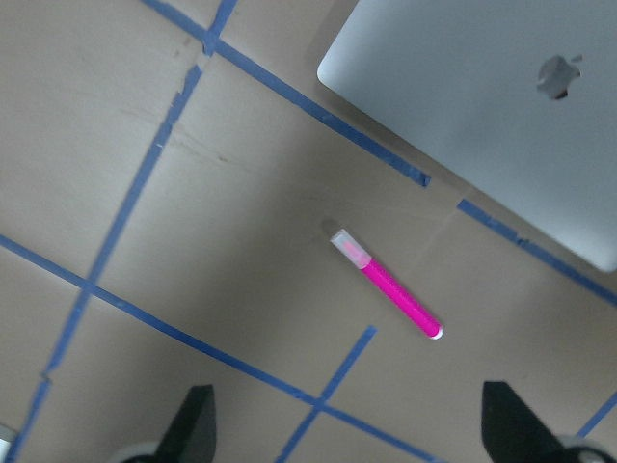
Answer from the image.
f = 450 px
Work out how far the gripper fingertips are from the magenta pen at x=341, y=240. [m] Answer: Around 0.24m, I'd say.
